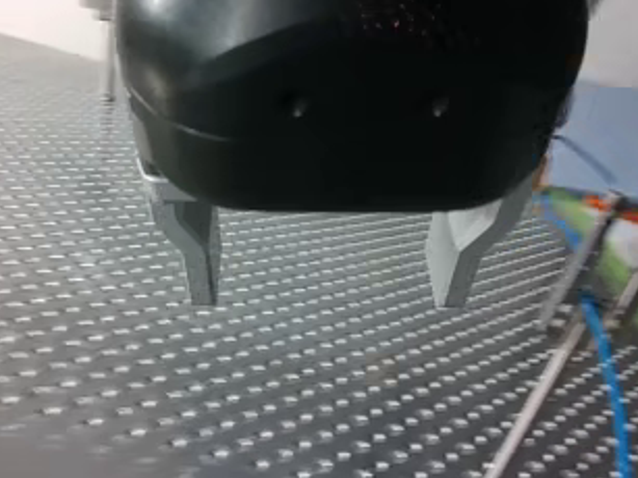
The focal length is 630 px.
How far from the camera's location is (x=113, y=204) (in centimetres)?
48.4

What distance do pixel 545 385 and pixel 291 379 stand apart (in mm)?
140

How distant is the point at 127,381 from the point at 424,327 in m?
0.220

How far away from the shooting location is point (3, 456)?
0.836 feet

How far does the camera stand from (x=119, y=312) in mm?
366

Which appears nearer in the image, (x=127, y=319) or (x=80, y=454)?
(x=80, y=454)

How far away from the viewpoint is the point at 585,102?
1.239 meters

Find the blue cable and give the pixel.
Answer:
(614, 400)

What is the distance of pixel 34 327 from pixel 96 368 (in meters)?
0.046

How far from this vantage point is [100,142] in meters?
0.591

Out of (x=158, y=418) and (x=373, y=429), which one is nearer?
(x=158, y=418)

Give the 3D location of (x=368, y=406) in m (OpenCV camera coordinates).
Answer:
(0.028, 0.094, 0.354)

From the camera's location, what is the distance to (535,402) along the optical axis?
0.280 m

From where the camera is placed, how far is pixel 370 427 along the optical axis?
1.113 feet

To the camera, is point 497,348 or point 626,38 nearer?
point 497,348

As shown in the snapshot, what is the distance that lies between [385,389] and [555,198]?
586 mm

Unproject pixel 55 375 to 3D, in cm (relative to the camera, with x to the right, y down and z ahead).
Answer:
(-13.0, 6.7, 30.4)

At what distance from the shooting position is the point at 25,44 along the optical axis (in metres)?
0.820
